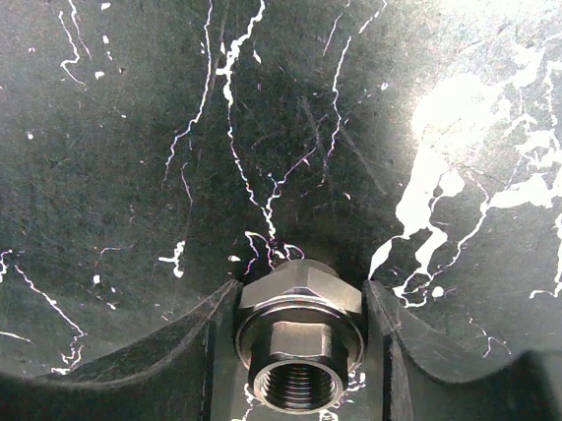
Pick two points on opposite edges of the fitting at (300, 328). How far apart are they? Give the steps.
Actual size ≈ 4.5 cm
Opposite edges: (300, 260), (300, 413)
Apparent size = 413 - 260 = 153 px
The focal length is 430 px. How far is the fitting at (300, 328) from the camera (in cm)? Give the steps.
Depth = focal length × actual size / apparent size = 430 × 4.5 / 153 = 12.6 cm
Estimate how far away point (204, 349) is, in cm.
9.1
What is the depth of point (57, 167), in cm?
12.4
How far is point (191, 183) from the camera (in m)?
0.127
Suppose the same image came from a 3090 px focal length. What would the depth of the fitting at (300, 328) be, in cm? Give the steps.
Depth = focal length × actual size / apparent size = 3090 × 4.5 / 153 = 90.9 cm
